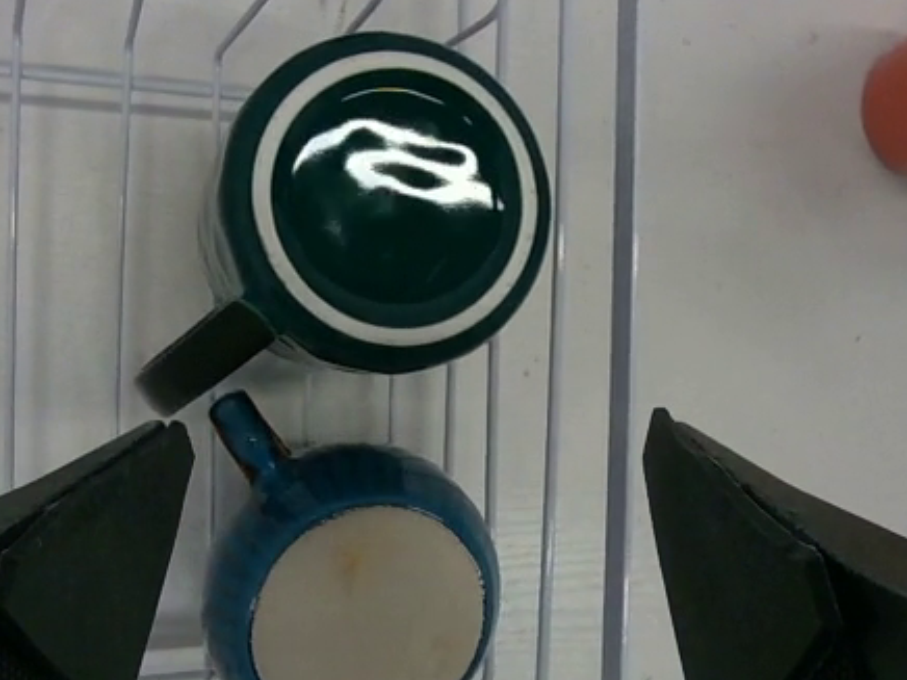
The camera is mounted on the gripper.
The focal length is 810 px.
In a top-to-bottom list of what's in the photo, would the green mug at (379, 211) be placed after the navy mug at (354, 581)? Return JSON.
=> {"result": "no"}
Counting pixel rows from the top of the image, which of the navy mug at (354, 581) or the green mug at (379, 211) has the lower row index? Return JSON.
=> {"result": "the green mug"}
